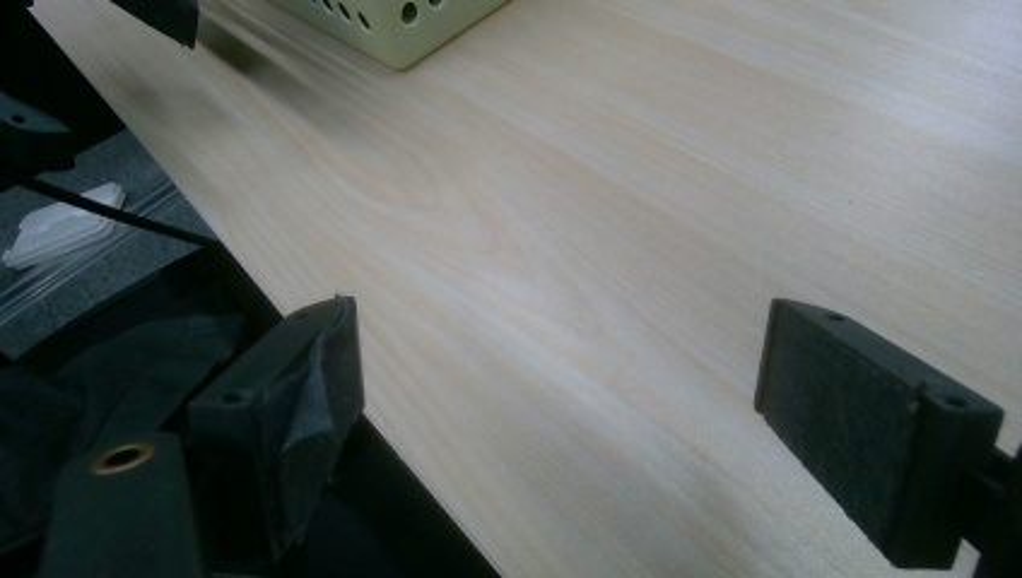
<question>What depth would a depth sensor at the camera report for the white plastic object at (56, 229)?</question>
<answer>roughly 1129 mm</answer>
